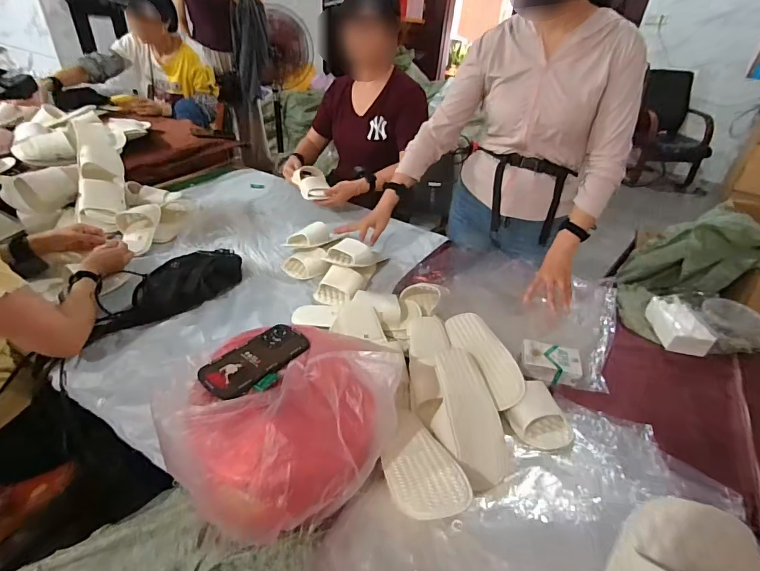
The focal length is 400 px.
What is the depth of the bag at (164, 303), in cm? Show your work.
Edges: (96, 321), (242, 264)
Actual size ~ 35.1 cm
Apparent size = sqrt((242 - 96)**2 + (321 - 264)**2) = 157 px
Distance from the camera = focal length * actual size / apparent size = 400 * 35.1 / 157 = 89.4 cm
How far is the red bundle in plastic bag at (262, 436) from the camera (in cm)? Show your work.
Edges: (154, 425), (396, 425)
Actual size ~ 34.5 cm
Apparent size = 396 - 154 = 242 px
Distance from the camera = focal length * actual size / apparent size = 400 * 34.5 / 242 = 57.0 cm
